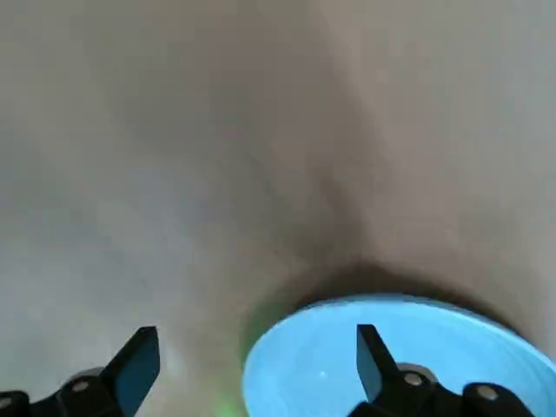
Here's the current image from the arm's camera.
Q: Is the blue plate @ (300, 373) located at the right of the gripper, in this picture? (yes/no)
A: yes
Q: If the gripper moves 5.1 centimeters in the direction it points, is it still short of the blue plate, or not? (yes/no)
A: yes
